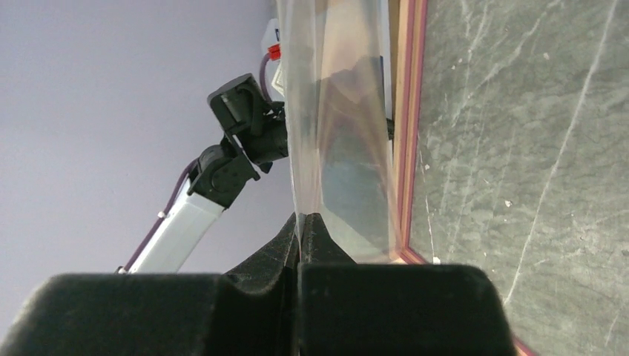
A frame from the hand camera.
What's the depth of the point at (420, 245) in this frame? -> The point at (420, 245) sits about 44.4 centimeters away.
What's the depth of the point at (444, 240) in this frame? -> The point at (444, 240) sits about 39.6 centimeters away.
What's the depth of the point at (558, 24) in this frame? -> The point at (558, 24) sits about 23.3 centimeters away.
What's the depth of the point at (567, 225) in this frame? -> The point at (567, 225) sits about 25.6 centimeters away.
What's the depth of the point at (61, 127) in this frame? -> The point at (61, 127) sits about 69.3 centimeters away.
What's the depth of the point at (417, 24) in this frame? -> The point at (417, 24) sits about 36.3 centimeters away.
